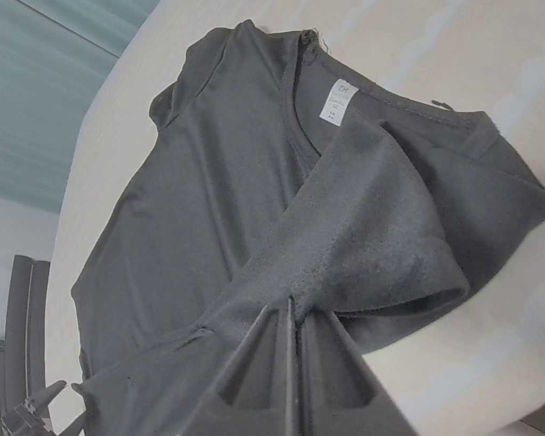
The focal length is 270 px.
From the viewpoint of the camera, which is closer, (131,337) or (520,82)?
(520,82)

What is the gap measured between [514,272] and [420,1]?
0.190 meters

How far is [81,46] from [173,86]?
1.432m

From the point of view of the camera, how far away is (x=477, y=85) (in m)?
0.117

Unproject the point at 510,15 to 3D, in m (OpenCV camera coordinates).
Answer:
(0.146, -0.115, 0.101)

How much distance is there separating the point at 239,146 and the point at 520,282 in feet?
0.727

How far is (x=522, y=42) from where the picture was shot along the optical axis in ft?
0.320

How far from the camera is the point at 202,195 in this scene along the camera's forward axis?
256 mm

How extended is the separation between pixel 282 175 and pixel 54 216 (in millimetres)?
2823

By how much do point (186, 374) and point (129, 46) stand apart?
127.7 centimetres

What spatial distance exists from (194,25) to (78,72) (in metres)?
1.371

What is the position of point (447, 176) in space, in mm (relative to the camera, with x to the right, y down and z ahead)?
(79, -16, 109)

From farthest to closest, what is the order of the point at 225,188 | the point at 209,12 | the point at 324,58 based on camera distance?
1. the point at 209,12
2. the point at 225,188
3. the point at 324,58

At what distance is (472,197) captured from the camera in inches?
3.98

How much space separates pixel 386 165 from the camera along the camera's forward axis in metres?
0.119

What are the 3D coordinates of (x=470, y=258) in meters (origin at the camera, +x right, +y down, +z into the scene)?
(0.083, 0.020, 0.101)

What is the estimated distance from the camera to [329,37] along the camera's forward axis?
19.8cm

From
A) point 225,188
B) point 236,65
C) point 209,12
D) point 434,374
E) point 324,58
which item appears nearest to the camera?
point 434,374

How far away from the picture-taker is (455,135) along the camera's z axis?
123mm

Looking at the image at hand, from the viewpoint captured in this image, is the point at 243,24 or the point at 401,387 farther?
the point at 243,24

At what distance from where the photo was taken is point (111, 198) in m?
0.479

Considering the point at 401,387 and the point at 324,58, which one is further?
the point at 324,58

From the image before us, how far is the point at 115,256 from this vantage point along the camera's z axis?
38.0cm
